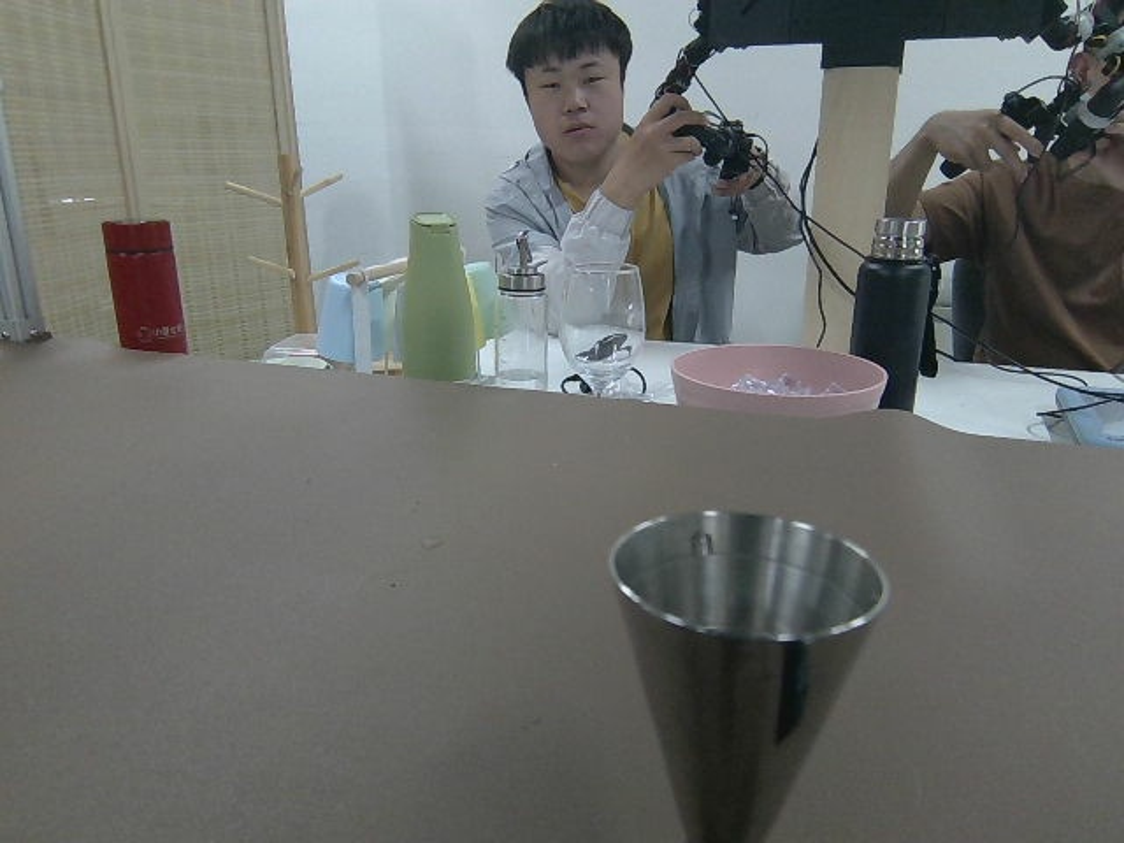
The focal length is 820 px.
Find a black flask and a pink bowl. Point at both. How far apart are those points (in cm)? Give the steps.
Black flask: pixel (896, 276), depth ~ 80.1 cm
Pink bowl: pixel (712, 390), depth ~ 70.1 cm
Gap in the image plane ~ 23.0 cm
Depth gap = 80.1 - 70.1 = 10.0 cm
Distance = sqrt(gap in the image plane**2 + depth gap**2) = sqrt(23.0**2 + 10.0**2) = 25.1 cm
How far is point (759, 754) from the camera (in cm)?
13.6
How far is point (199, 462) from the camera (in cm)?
51.3
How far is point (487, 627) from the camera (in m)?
0.334
